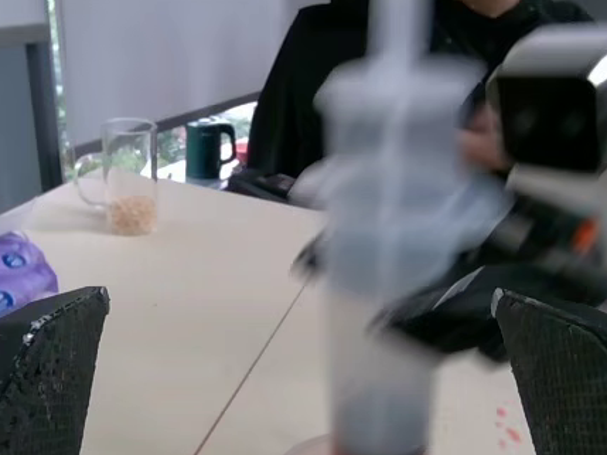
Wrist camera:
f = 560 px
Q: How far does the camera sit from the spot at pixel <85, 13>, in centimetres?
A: That's 90.8 cm.
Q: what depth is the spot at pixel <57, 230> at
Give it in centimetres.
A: It's roughly 59.1 cm from the lens.
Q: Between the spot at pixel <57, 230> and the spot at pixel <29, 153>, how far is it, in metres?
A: About 0.390 m.
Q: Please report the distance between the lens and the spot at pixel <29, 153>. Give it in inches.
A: Looks like 35.6 in.
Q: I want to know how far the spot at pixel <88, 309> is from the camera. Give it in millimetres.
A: 88 mm or so.
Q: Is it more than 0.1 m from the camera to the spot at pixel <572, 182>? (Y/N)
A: Y
